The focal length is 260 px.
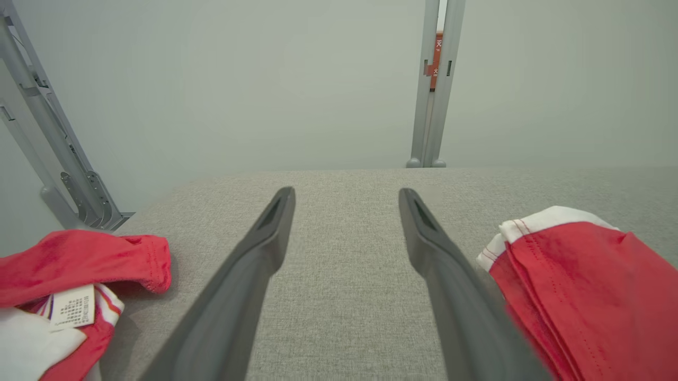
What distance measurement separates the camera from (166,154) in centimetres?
74.9

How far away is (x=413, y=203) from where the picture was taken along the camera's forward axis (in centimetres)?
9.8

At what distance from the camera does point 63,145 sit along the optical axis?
71.3 cm

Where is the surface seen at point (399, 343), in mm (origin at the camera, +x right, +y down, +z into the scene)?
(44, 119, 187)

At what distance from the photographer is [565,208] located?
0.184 m

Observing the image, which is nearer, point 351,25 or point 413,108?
point 351,25

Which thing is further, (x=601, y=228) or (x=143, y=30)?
(x=143, y=30)

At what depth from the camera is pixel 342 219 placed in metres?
0.308

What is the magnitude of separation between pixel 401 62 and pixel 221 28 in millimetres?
427

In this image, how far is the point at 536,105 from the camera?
2.094ft

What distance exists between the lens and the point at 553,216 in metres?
0.181

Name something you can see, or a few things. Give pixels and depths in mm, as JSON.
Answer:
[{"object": "garment", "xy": [583, 286], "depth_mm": 156}]

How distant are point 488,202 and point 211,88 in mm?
666

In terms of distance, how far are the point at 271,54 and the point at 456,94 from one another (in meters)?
0.464

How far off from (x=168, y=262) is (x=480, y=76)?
706 millimetres

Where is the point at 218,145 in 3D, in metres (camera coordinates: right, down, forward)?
(-0.343, -0.104, 0.732)

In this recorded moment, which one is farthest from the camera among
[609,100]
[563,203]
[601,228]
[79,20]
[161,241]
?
[609,100]

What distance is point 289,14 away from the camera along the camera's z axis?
0.572 metres
